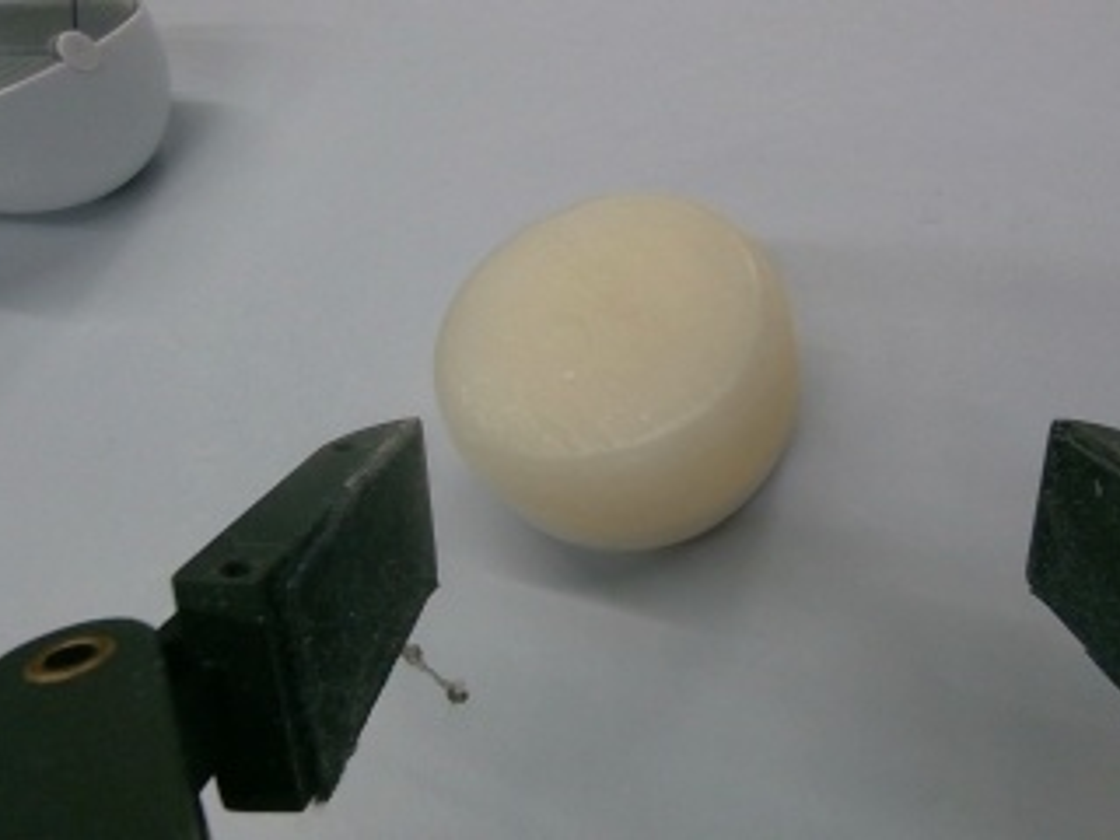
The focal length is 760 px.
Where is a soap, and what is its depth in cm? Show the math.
Position in the image: (621, 369)
Edges: (462, 457), (784, 296)
Span in pixels = √((784 − 462)² + (457 − 296)²) = 360 px
Physical span ≈ 6.2 cm
Distance = focal length × physical span / span in pixels = 760 × 6.2 / 360 = 13.1 cm
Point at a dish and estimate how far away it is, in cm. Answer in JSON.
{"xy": [40, 92], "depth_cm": 20.2}
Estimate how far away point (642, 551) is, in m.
0.14
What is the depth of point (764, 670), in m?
0.13
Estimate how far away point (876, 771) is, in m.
0.12
